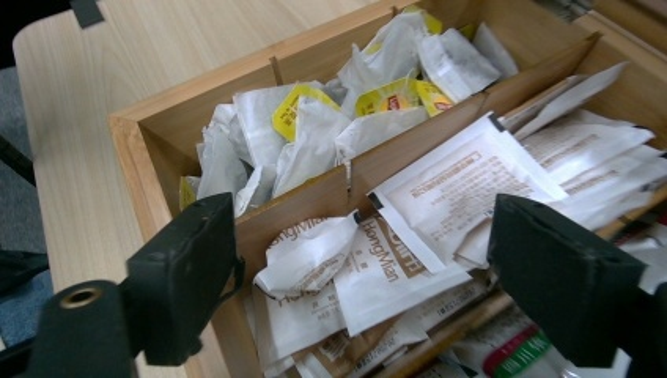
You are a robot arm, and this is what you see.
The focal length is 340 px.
real distance pixel 27,62 to the wooden divider seen at 409,142 ... 33.5cm
pixel 115,331 ↔ pixel 175,96 distance ... 12.8cm
lens-to-wooden divider seen at 409,142 distance ... 14.6cm
camera depth of pixel 543,164 ... 16.1cm
pixel 161,41 z distance from camera ... 29.0cm
